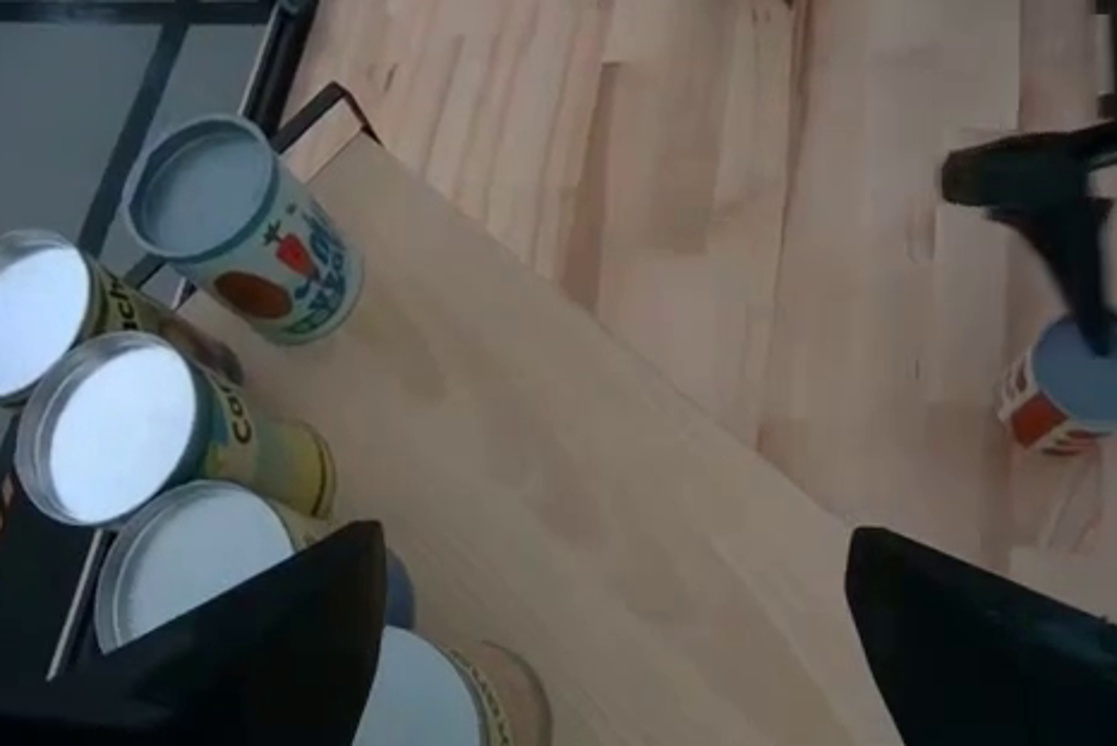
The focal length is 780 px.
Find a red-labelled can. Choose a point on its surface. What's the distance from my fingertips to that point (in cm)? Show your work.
Where the fingertips would meet: at (636, 569), depth ≈ 11.0 cm
Red-labelled can: at (1077, 394), depth ≈ 38.6 cm
Ahead = object depth - fingertip depth = 38.6 - 11.0 = 27.6 cm
Right of the fingertips ≈ 24.7 cm
Down from the fingertips ≈ -3.9 cm
Distance = √(ahead² + right² + down²) = √(27.6² + 24.7² + (-3.9)²) = 37.2 cm
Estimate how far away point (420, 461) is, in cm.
33.4
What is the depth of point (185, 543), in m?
0.237
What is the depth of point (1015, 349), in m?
0.450
